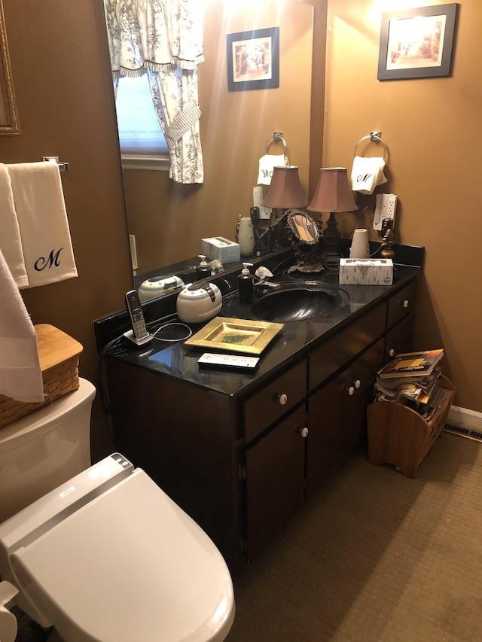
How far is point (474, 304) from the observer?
2260mm

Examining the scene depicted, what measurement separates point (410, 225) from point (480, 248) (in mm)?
323

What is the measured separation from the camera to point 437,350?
2.25 m

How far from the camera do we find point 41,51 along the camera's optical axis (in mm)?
1277

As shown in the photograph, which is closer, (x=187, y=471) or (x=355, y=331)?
(x=187, y=471)

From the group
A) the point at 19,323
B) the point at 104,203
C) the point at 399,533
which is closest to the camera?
the point at 19,323

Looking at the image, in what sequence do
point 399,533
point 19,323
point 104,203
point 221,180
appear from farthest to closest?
point 221,180 → point 399,533 → point 104,203 → point 19,323

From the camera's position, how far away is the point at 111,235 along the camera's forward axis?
1.57 m

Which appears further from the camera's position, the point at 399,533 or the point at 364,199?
the point at 364,199

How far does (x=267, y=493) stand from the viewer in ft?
5.19

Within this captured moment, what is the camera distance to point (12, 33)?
121 centimetres

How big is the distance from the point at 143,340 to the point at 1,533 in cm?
66

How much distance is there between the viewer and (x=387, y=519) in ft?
6.28

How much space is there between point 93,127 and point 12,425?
854mm

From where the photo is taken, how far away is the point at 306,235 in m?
2.28

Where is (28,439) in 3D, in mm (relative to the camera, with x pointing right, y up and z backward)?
(-513, -287, -1207)

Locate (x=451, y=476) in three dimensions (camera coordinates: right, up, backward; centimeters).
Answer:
(90, -66, -213)

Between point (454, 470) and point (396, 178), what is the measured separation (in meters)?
1.32

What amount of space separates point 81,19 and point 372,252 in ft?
5.32

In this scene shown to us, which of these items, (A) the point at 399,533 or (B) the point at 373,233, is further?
(B) the point at 373,233

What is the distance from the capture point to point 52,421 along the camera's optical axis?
4.09 ft

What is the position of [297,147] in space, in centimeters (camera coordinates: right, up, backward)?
(27, 83, -239)

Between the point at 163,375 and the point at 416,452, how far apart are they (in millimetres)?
1192
